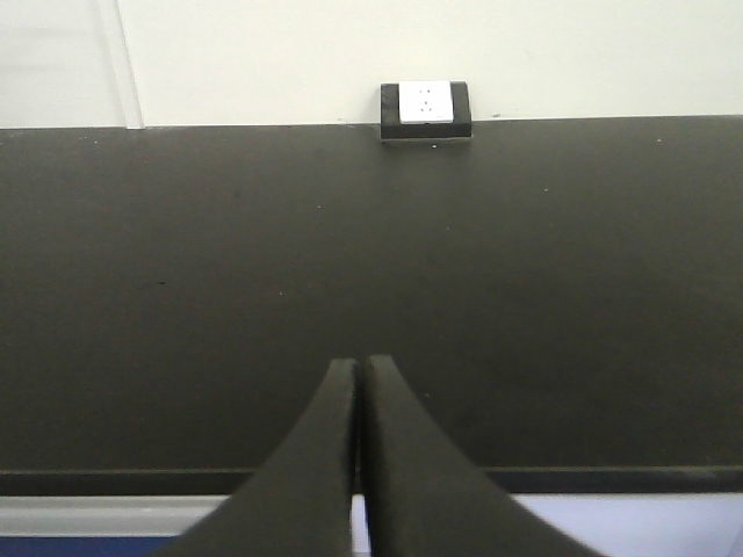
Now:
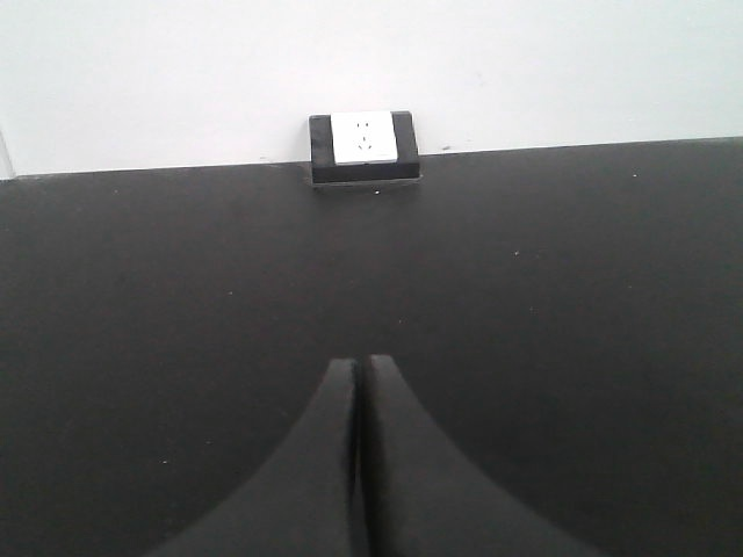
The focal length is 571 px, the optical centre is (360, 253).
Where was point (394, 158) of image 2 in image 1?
[450, 119]
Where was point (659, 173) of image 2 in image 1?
[683, 139]
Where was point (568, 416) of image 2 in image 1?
[566, 286]
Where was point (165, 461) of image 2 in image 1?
[277, 295]
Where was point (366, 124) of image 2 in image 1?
[428, 91]
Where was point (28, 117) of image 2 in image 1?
[157, 79]
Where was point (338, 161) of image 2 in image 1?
[403, 121]
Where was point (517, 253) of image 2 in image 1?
[546, 190]
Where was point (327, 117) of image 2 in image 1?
[396, 85]
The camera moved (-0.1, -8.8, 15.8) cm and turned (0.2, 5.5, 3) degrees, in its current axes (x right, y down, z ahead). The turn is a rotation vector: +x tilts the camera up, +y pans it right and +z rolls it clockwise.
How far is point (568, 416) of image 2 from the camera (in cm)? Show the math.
In image 1: (566, 286)
Lens distortion: small
Without the rotation = (566, 286) rotated by (-0.2, -5.5, -3) degrees = (507, 278)
Shift in y = 278 - 416 = -138 px
Pixels from centre = 278 - 253 = 25 px
Depth = (focal length × move down - pixels from centre × move ahead) / shift = (571 × (-8.8) - 25 × 15.8) / (-138) = (-5024.8 - 395) / (-138) = -5419.8 / (-138) = 39.3 cm
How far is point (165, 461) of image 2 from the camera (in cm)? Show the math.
In image 1: (277, 295)
Lens distortion: small
Without the rotation = (277, 295) rotated by (-0.2, -5.5, -3) degrees = (222, 304)
Shift in y = 304 - 461 = -157 px
Pixels from centre = 304 - 253 = 51 px
Depth = (focal length × move down - pixels from centre × move ahead) / shift = (571 × (-8.8) - 51 × 15.8) / (-157) = (-5024.8 - 805.8) / (-157) = -5830.6 / (-157) = 37.1 cm
